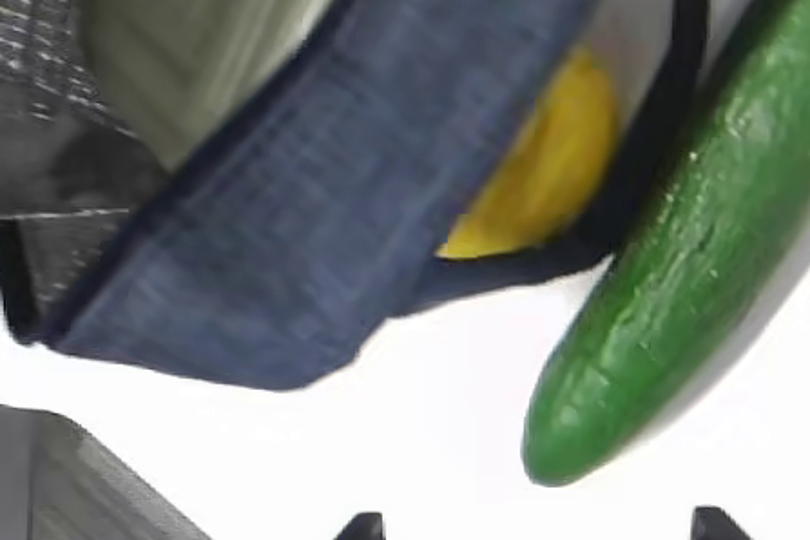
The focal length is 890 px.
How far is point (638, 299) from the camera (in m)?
0.224
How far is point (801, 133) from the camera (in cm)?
20.3
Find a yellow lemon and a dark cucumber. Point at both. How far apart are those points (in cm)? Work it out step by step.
Yellow lemon: pixel (548, 176), depth ≈ 24.0 cm
Dark cucumber: pixel (785, 113), depth ≈ 20.2 cm
Gap in the image plane ≈ 5.4 cm
Depth gap = 24.0 − 20.2 = 3.8 cm
Total distance = √(gap in the image plane² + depth gap²) = √(5.4² + 3.8²) = 6.6 cm
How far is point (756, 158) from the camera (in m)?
0.206
